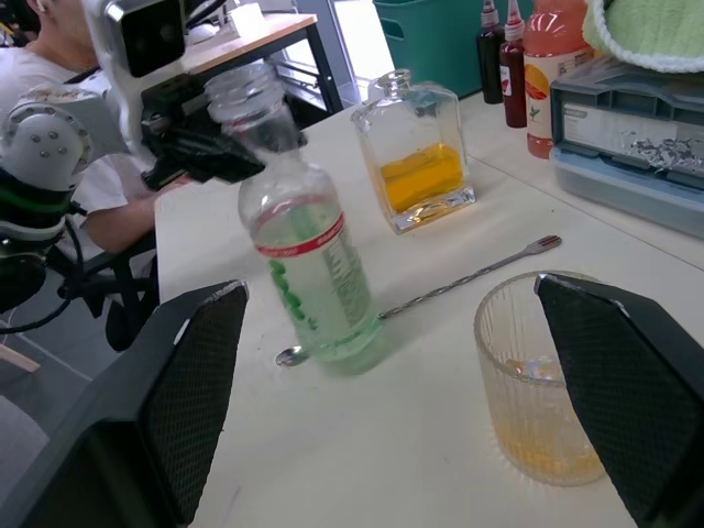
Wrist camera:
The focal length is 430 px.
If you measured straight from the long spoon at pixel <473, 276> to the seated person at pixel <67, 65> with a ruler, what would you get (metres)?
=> 0.967 m
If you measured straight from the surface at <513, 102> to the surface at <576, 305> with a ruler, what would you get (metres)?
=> 0.493 m
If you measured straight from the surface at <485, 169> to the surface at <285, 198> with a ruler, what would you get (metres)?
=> 0.309 m
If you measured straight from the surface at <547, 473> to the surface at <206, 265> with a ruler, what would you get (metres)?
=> 0.396 m
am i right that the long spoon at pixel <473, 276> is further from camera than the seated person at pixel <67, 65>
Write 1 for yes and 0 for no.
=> 0
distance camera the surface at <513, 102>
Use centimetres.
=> 51.2 cm
